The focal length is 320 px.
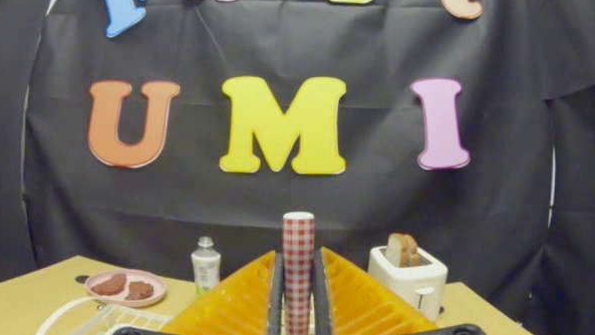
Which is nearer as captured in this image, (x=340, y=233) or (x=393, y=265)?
(x=393, y=265)

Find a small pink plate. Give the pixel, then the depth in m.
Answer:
[126, 287], 0.688 m

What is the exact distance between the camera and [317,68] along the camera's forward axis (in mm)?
876

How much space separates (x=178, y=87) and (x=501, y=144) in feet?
3.265

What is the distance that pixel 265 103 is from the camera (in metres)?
0.876

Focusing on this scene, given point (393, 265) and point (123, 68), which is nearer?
point (393, 265)

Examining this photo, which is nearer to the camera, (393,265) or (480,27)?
(393,265)

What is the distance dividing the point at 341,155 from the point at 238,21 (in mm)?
555

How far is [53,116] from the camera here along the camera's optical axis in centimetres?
83.1

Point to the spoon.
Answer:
(298,277)

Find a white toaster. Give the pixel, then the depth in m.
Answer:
(409, 277), 0.552 m

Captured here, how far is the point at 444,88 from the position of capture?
85.8 centimetres

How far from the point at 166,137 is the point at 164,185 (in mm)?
155

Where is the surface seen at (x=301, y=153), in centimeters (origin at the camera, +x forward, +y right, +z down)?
(87.5, 1.1, -4.1)

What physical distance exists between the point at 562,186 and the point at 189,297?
44.80 inches

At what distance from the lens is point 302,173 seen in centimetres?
87.3

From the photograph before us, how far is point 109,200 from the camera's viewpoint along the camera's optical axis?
86.1cm

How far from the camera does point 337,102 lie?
2.873ft

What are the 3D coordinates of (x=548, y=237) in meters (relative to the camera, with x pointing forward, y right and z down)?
(0.808, 0.824, 0.307)

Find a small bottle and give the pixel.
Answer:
(206, 265)

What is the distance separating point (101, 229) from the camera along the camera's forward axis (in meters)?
0.859
